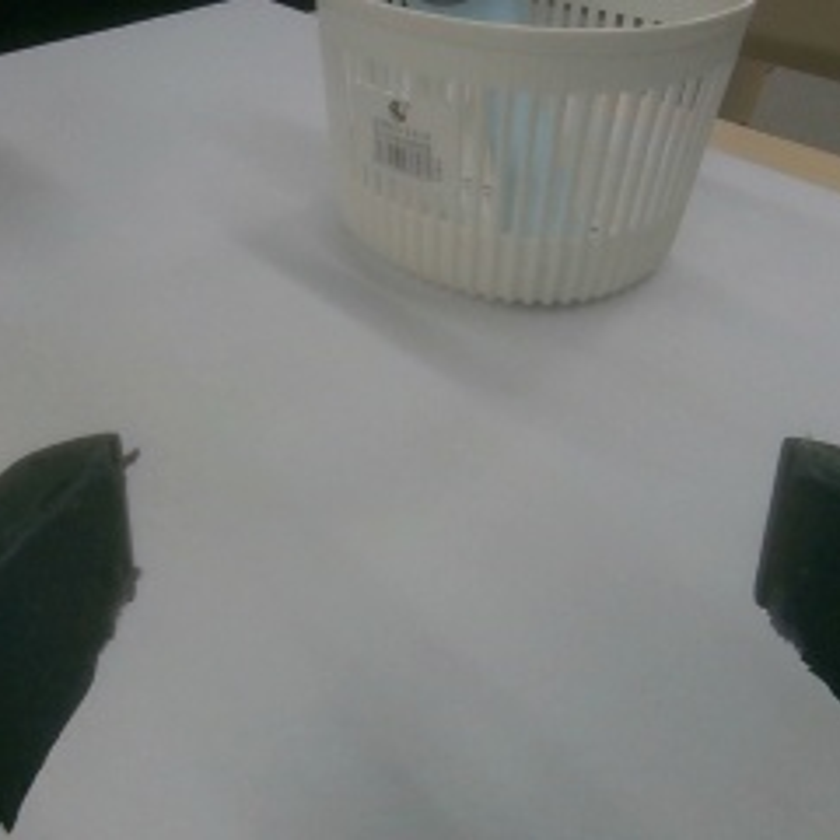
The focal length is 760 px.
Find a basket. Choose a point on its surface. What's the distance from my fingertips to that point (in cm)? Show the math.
Where the fingertips would meet: pixel (433, 464), depth ≈ 11.2 cm
Basket: pixel (533, 159), depth ≈ 25.0 cm
Forward = object depth - fingertip depth = 25.0 - 11.2 = 13.8 cm
Right of the fingertips ≈ 4.4 cm
Down from the fingertips ≈ -9.2 cm
Total distance = √(forward² + right² + down²) = √(13.8² + 4.4² + (-9.2)²) = 17.2 cm
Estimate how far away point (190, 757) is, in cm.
16.7
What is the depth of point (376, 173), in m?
0.288
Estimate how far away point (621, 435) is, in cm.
24.2
